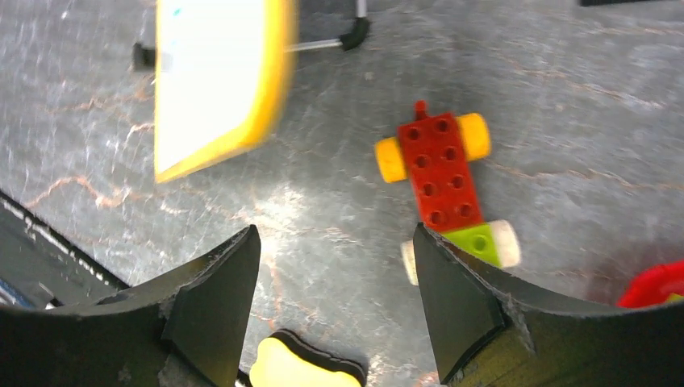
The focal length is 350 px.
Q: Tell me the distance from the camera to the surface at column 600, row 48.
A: Roughly 20.3 cm from the viewpoint.
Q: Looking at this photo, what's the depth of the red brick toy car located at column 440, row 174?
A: About 19.3 cm.
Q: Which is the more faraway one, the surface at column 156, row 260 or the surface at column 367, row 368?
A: The more distant is the surface at column 156, row 260.
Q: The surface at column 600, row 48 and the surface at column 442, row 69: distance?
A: Close to 9.0 cm.
